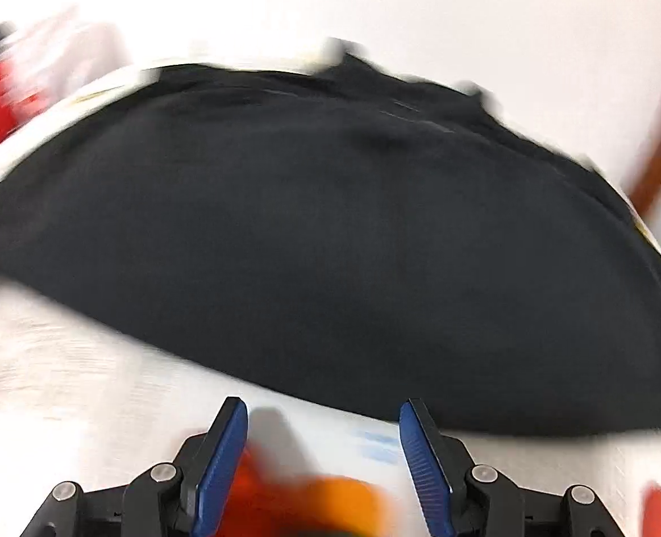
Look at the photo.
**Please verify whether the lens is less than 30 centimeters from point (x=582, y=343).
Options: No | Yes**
Yes

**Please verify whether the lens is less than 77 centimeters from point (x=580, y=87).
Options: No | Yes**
Yes

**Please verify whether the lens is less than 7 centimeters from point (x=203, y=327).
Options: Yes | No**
No

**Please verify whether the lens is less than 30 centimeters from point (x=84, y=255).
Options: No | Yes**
Yes

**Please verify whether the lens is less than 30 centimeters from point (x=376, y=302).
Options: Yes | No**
Yes

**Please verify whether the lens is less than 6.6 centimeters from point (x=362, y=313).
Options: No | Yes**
No

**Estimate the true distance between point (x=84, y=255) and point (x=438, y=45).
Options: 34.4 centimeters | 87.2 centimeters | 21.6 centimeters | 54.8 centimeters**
54.8 centimeters

